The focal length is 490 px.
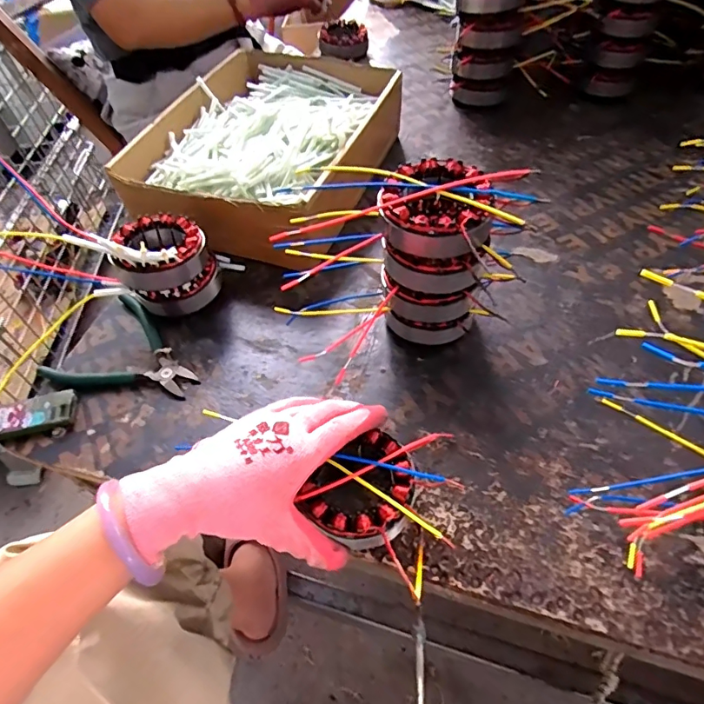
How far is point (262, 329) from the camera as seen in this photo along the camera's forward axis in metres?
0.490

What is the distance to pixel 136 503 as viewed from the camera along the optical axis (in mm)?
288

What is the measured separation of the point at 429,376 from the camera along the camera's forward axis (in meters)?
0.450

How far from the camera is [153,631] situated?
15.18 inches

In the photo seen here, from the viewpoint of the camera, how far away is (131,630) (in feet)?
1.214

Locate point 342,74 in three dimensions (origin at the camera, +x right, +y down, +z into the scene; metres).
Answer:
(-0.014, -0.380, 0.670)

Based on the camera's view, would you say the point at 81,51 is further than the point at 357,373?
Yes

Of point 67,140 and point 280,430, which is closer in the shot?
point 280,430

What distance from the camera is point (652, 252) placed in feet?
1.731

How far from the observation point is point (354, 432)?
13.66 inches

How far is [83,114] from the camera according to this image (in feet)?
3.646

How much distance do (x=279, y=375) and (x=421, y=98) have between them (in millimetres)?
538

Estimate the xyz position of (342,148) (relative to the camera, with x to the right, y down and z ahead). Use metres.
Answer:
(-0.010, -0.220, 0.529)

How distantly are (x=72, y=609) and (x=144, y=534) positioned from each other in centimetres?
6.0

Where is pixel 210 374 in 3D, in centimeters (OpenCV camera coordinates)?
(-13.4, 2.1, 46.5)

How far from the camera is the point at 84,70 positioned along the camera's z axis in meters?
0.974

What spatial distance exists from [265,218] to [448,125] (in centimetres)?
37.0

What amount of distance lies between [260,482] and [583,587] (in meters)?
0.231

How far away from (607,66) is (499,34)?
0.580 ft

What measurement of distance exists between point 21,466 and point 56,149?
72.8 centimetres

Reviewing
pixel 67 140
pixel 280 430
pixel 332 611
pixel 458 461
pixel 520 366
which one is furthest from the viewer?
pixel 67 140

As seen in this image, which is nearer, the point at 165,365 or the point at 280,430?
the point at 280,430

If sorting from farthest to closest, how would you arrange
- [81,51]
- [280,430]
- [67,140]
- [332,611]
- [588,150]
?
1. [67,140]
2. [81,51]
3. [332,611]
4. [588,150]
5. [280,430]
